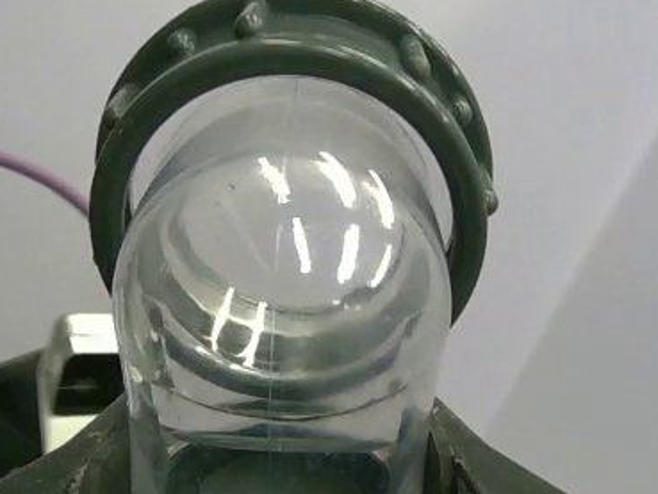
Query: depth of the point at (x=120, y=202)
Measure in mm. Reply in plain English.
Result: I'd estimate 112 mm.
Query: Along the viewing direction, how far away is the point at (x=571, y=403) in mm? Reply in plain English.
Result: Depth: 922 mm.
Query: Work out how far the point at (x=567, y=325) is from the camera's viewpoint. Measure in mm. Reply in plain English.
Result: I'd say 963 mm.
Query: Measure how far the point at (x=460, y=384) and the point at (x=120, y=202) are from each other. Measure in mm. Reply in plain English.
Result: Around 917 mm.
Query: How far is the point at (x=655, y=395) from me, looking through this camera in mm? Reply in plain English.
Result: Looks like 823 mm.
